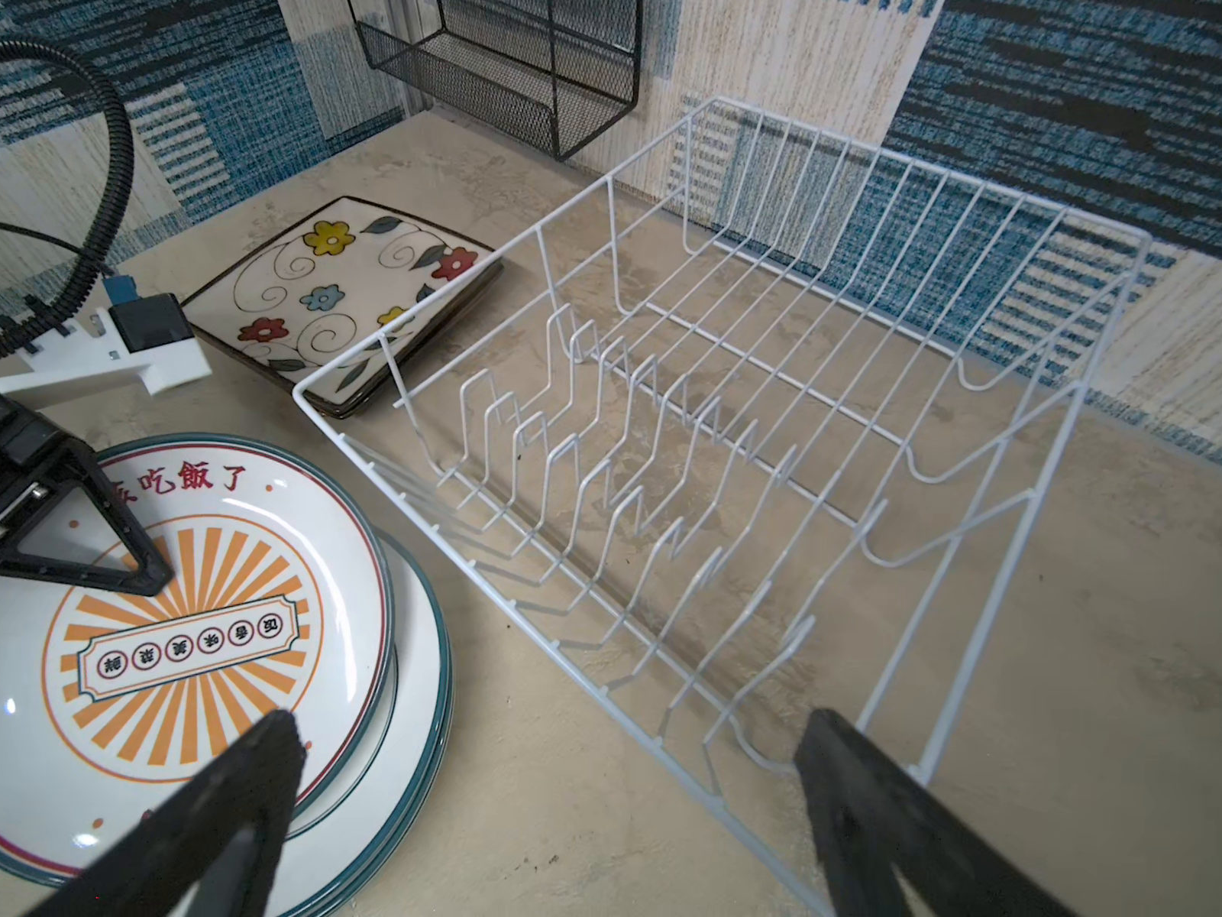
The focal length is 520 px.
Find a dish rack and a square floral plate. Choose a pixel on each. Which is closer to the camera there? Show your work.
Dish rack: at (729, 453), depth ≈ 39.5 cm
Square floral plate: at (357, 262), depth ≈ 49.4 cm
Compare the depths: 39.5 < 49.4
Answer: dish rack
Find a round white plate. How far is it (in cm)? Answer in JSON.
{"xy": [78, 695], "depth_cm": 25.2}
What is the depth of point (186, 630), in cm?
27.6
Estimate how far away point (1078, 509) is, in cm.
36.0
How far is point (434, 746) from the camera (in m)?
0.267
